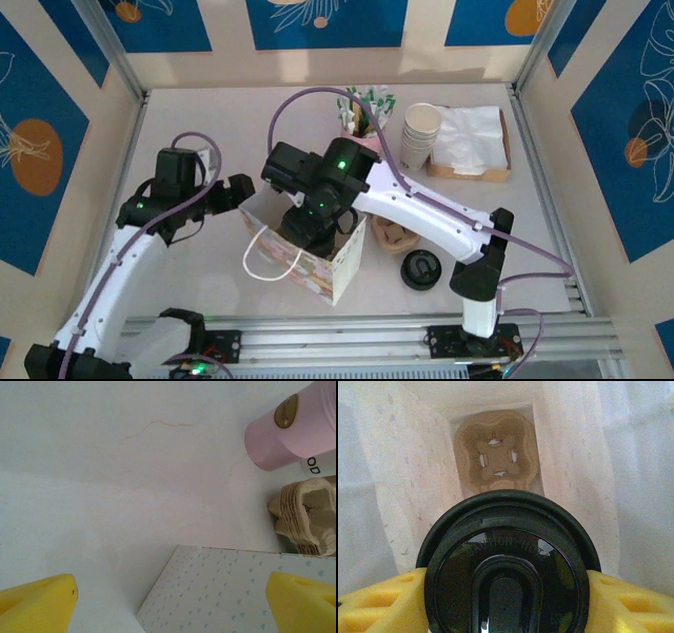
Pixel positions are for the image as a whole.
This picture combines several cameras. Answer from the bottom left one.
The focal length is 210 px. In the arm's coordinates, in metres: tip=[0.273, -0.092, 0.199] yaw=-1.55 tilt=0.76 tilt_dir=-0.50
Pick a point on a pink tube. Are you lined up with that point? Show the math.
Pink tube: pixel (289, 428)
Spot straight below the gripper: (108, 561)
Gap right in the picture ≈ 0.242 m
Gap up in the picture ≈ 0.191 m
Picture right, in the arm's axes = (cos(yaw), sin(yaw)) = (cos(-1.55), sin(-1.55)) = (0.021, -1.000)
Picture up, in the arm's axes = (-sin(yaw), cos(yaw)) = (1.000, 0.021)
Move = gap right × picture right + gap up × picture up = 0.242 × (0.021, -1.000) + 0.191 × (1.000, 0.021) = (0.196, -0.238) m
Target = tip + move = (0.273, -0.092) + (0.196, -0.238) = (0.469, -0.330) m
Length of the move = √(0.196² + (-0.238)²) = 0.308 m
Lined up (within 0.02 m)? 0.308 ≥ 0.02, so no
